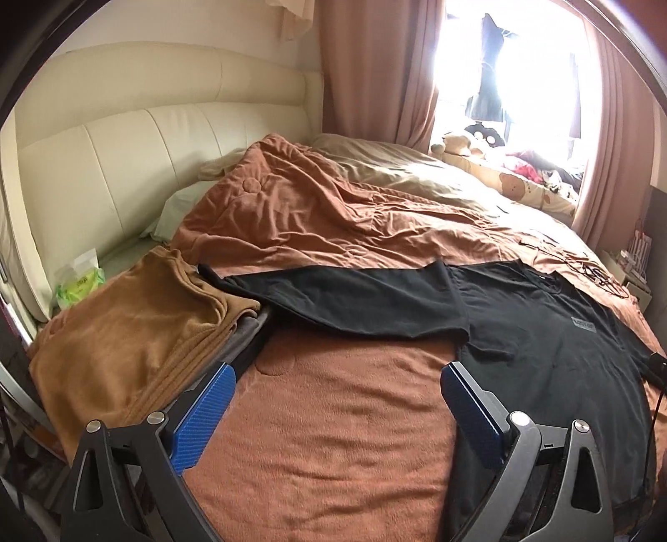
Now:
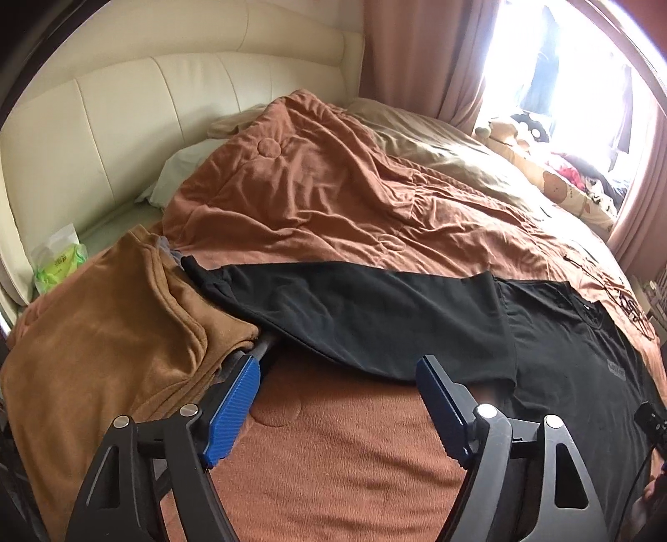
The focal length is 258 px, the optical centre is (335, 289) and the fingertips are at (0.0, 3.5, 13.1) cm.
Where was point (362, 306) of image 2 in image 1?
[334, 293]
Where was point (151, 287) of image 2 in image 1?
[179, 282]
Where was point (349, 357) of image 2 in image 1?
[329, 323]
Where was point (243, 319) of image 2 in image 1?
[249, 298]
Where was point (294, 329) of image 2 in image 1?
[285, 303]
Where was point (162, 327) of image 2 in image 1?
[191, 306]
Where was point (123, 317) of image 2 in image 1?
[156, 307]
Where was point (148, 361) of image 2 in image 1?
[183, 324]
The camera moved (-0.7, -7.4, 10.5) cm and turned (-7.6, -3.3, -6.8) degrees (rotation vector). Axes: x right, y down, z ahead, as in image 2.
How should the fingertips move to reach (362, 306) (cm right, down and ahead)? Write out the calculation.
Match in image 1: (334, 293)
Lens distortion: small
Corrected for the turn = (334, 293) rotated by (7.6, 3.3, 6.8) degrees = (350, 259)
Parallax in y = 259 - 306 = -47 px
Pixels from centre = 259 - 289 = -30 px
Depth = (focal length * move down - pixels from centre * move ahead) / parallax = (258 * (-7.4) - (-30) * 10.5) / (-47) = (-1909.2 - (-315)) / (-47) = -1594.2 / (-47) = 33.9 cm
Right of the camera = (x - centre x) * depth / focal length = (362 - 335) * 33.9 / 258 = 3.5 cm
Down from the camera = (y - centre y) * depth / focal length = (306 - 289) * 33.9 / 258 = 2.2 cm
Offset = (right, down, depth) - fingertips = (3.5, 2.2, 33.9) - (0.0, 3.5, 13.1) = (3.5, -1.3, 20.8) cm
Would the fingertips close on that exact spot? no
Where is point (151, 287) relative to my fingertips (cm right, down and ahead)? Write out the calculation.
Match in image 1: (179, 282)
Lens distortion: too large to triangulate
Depth ~ 21.8 cm
Right of the camera ~ -19.2 cm
Down from the camera ~ -0.2 cm
Offset = (right, down, depth) - fingertips = (-19.2, -0.2, 21.8) - (0.0, 3.5, 13.1) = (-19.2, -3.7, 8.7) cm
Would the fingertips close on that exact spot? no
